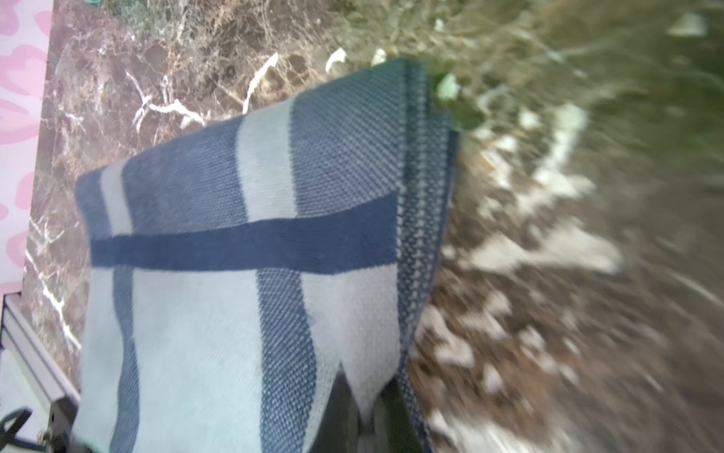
[INFO] greater camera distance (the surface at column 556, row 311, the surface at column 405, row 412): surface at column 556, row 311
[INFO] the surface at column 479, row 328 depth from viewpoint (meters): 0.10
[INFO] range offset the surface at column 99, row 405 behind the surface at column 191, row 230 (meters): 0.04
[INFO] nearest pick (the surface at column 614, row 244, the surface at column 405, row 30): surface at column 614, row 244
[INFO] measured distance the surface at column 556, row 311 to the surface at column 479, row 328 (meters): 0.03
